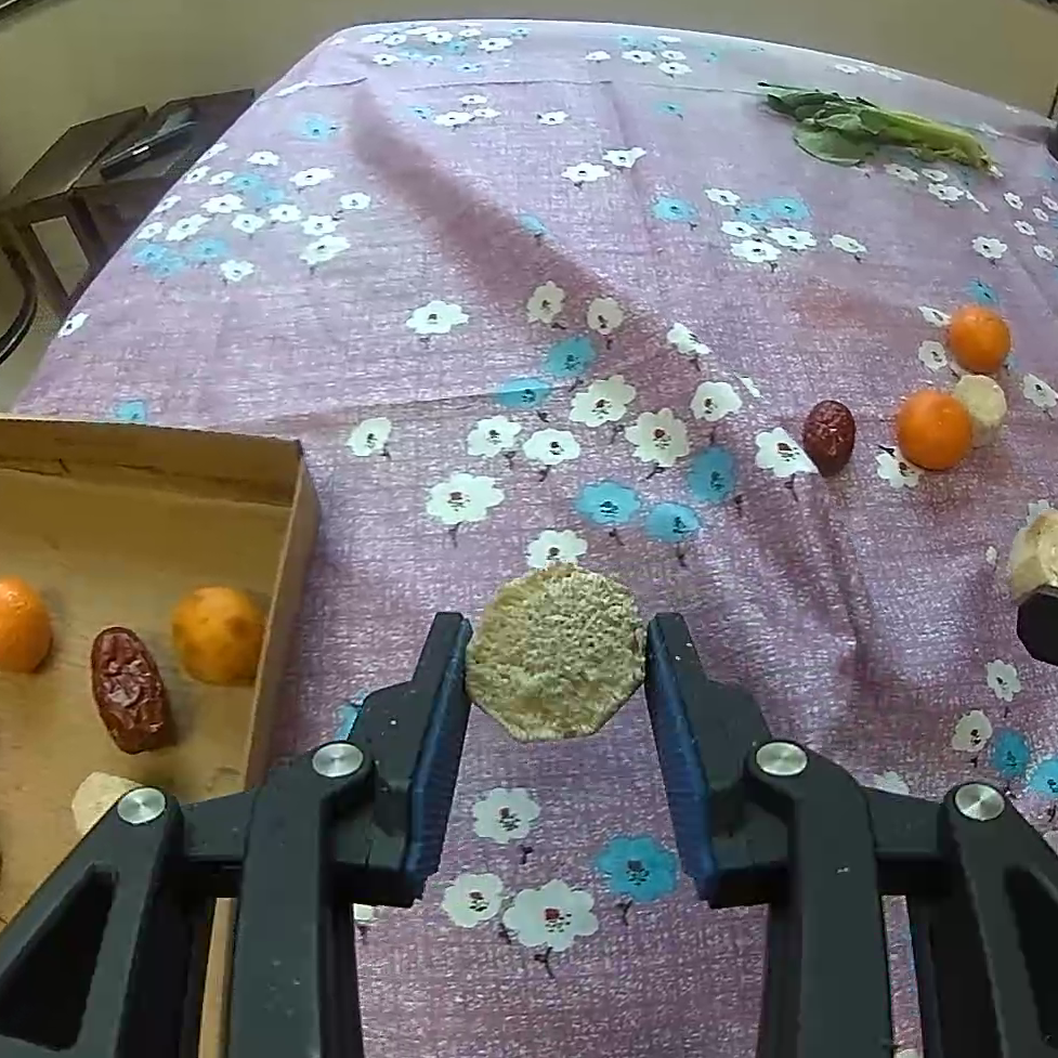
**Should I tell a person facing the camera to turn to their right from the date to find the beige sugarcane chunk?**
no

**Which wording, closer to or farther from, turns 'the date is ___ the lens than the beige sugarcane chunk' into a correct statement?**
farther from

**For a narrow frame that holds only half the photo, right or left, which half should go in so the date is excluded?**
right

